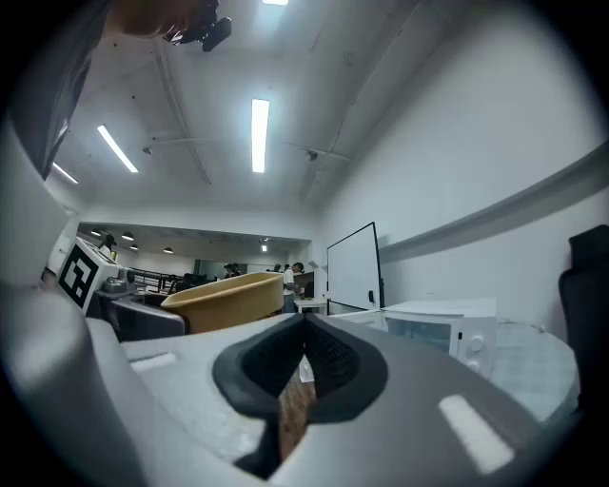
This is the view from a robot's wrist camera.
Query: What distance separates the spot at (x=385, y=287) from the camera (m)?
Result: 1.51
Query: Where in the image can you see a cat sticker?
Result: no cat sticker in this image
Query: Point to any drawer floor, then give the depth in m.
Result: no drawer floor in view
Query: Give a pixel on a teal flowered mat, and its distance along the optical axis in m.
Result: no teal flowered mat in view
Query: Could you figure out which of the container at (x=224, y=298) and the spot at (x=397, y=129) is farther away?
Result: spot at (x=397, y=129)
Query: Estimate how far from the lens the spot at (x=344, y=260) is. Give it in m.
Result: 1.91
